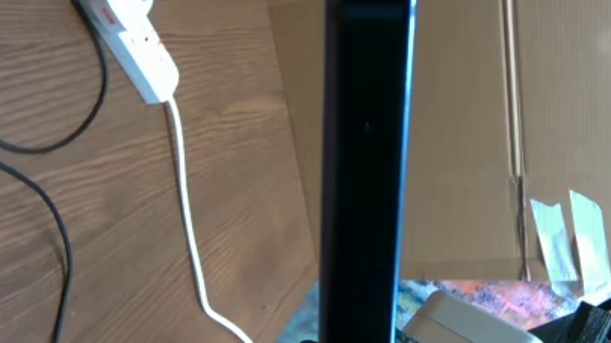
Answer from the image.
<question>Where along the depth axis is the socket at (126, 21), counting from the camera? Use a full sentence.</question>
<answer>The socket at (126, 21) lies at roughly 20.9 inches from the camera.</answer>
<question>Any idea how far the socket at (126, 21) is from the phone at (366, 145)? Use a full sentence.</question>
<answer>The actual distance between the socket at (126, 21) and the phone at (366, 145) is close to 21.1 inches.</answer>
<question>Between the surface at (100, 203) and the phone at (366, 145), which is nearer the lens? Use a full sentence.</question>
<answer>Out of the phone at (366, 145) and the surface at (100, 203), closest to the camera is the phone at (366, 145).</answer>
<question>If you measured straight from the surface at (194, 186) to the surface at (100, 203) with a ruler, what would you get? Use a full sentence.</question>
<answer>A straight line from the surface at (194, 186) to the surface at (100, 203) would be 6.9 inches long.</answer>
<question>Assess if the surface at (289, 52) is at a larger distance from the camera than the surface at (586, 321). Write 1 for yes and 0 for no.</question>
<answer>1</answer>
